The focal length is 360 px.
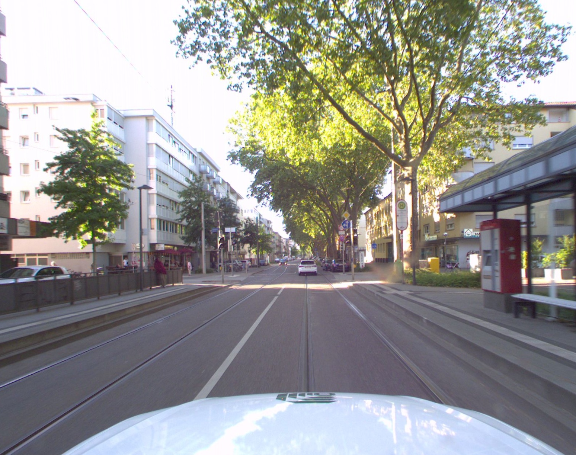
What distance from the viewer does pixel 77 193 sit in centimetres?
2033

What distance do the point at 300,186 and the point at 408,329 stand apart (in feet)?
106

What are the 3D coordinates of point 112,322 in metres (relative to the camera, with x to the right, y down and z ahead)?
(-4.15, 2.25, 8.61)

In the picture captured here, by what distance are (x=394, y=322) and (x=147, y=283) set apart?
12296 millimetres

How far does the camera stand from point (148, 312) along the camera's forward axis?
34.1 feet

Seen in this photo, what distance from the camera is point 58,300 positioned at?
10.6 meters

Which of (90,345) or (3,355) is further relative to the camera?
(90,345)

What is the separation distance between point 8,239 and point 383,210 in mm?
64408

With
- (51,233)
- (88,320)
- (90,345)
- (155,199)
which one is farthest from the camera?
(155,199)

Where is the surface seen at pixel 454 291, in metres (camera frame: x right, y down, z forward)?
(5.91, 2.23, 12.37)

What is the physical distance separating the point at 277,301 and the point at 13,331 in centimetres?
774

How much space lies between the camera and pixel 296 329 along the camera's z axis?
7.81 metres

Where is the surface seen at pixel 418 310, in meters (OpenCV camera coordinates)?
(2.90, 1.82, 7.73)

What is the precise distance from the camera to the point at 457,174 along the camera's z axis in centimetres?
3638

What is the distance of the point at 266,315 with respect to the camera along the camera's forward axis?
987 cm

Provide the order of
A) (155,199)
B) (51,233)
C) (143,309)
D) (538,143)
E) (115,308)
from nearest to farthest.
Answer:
(538,143)
(115,308)
(143,309)
(51,233)
(155,199)

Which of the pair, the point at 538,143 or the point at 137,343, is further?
the point at 137,343

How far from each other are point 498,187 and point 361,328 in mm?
3835

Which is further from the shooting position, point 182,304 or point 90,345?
point 182,304

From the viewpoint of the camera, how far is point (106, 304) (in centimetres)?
1091

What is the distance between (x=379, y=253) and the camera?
252ft

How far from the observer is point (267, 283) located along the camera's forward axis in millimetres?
23703

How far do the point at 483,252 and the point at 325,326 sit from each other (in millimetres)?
4058
